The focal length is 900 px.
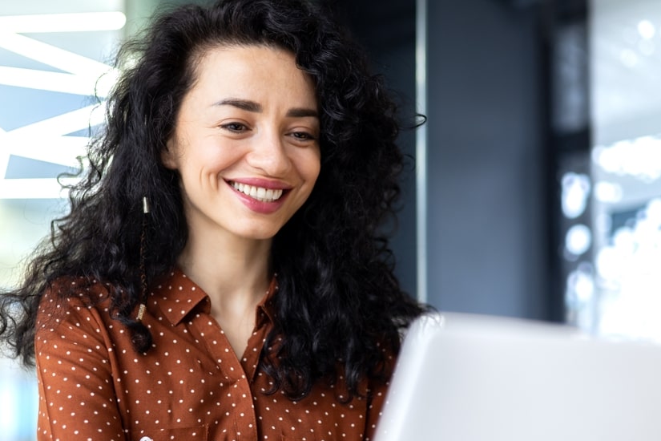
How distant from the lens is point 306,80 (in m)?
1.65

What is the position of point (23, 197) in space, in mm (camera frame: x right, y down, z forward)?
(-908, -68, 2636)

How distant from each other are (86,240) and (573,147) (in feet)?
9.08

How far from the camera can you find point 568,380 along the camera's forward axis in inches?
21.2

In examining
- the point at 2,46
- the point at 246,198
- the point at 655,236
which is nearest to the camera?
the point at 246,198

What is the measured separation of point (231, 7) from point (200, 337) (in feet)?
2.03

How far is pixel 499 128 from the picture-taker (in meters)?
4.00

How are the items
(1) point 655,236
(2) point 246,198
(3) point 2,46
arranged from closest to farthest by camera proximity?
(2) point 246,198 → (3) point 2,46 → (1) point 655,236

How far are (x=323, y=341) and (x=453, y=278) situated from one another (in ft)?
7.50

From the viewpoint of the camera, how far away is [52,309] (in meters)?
1.46

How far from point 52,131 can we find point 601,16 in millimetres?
2453

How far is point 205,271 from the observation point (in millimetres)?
1627

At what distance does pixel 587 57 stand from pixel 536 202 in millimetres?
677

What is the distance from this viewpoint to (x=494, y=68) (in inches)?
158

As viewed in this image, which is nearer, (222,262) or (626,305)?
(222,262)

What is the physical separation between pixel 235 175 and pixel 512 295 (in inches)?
101

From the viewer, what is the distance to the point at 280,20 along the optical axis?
167cm

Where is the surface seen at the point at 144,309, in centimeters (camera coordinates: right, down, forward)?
(-32, 15, 152)

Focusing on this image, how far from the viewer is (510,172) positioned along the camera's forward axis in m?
3.98

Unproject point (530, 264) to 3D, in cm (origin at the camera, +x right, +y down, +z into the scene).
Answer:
(87, 19, 392)

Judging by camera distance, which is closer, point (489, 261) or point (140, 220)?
point (140, 220)

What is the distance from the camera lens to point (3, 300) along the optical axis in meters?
1.74
